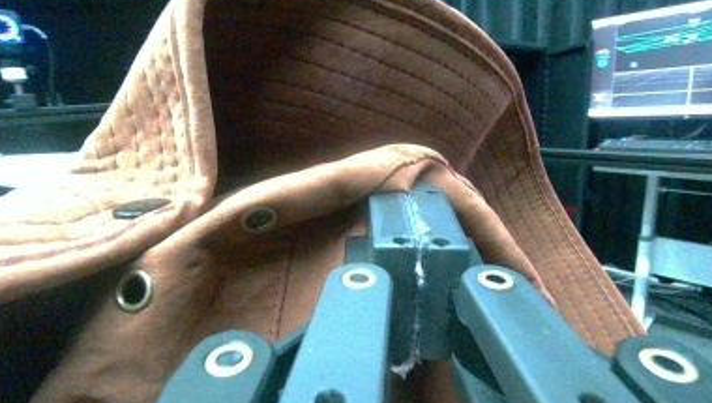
Give the pixel coordinates of the lit monitor.
Answer: x=677, y=57
